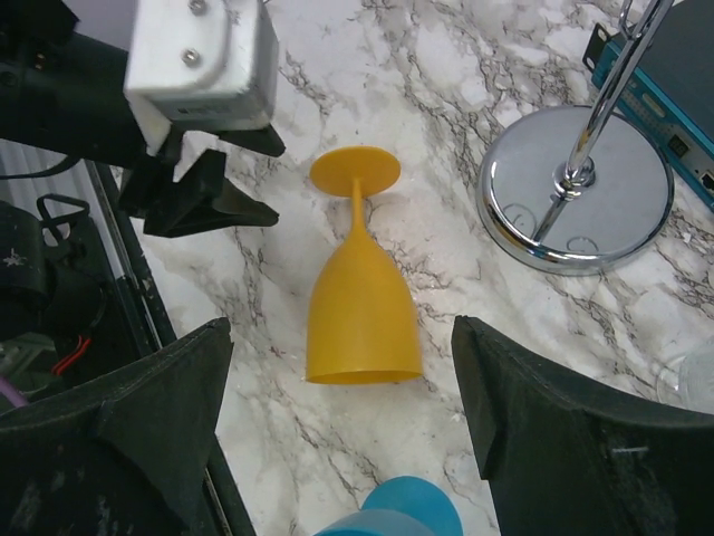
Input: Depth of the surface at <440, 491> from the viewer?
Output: 311mm.
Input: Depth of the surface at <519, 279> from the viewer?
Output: 347mm.
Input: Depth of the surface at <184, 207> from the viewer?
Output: 218mm.
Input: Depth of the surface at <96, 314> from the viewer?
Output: 397mm.
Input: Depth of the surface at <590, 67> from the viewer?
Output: 390mm.
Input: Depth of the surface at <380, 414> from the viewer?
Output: 336mm.
